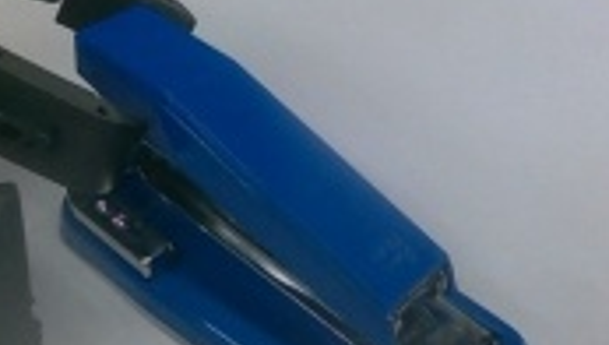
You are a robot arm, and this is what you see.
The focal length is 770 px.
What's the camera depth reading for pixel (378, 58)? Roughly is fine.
approximately 12 inches

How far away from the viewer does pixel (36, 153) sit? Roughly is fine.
approximately 7 inches

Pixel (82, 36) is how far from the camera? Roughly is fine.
approximately 8 inches

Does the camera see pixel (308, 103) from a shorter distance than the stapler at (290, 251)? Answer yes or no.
no

